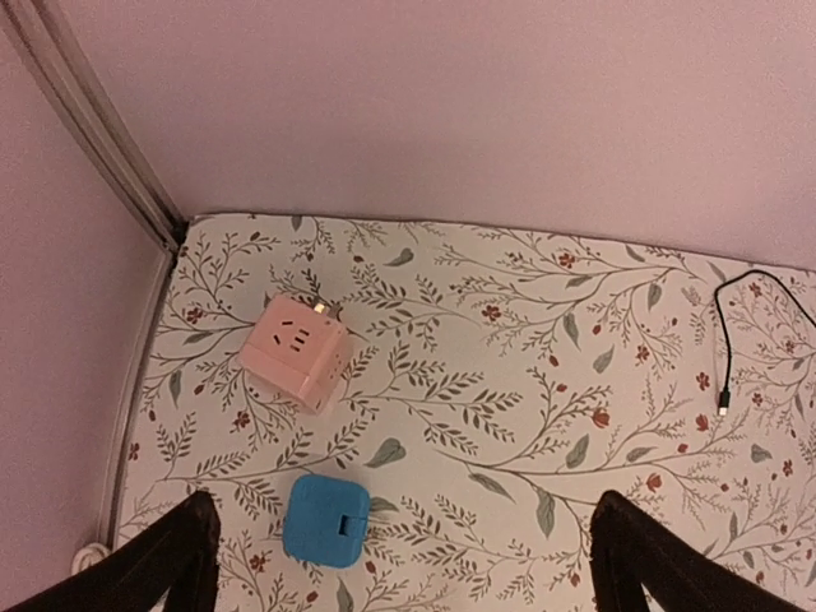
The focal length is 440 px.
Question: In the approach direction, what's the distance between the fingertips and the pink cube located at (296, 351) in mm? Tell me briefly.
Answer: 181 mm from the fingertips.

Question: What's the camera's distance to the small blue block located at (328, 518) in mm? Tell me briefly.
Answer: Around 276 mm.

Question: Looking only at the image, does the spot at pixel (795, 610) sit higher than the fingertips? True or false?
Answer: False.

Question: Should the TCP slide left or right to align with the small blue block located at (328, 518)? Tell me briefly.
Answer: Left!

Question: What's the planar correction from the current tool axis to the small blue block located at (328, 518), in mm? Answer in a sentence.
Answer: The gripper should go 53 mm left and 167 mm down.

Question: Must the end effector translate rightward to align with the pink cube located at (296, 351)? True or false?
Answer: false

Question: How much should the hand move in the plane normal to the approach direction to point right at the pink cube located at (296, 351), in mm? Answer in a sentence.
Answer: The in-plane displacement from the gripper axis to the pink cube located at (296, 351) amounts to 72 mm left and 63 mm down.

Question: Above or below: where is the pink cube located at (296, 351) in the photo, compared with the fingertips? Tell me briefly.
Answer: In the photo, the pink cube located at (296, 351) is above the fingertips.

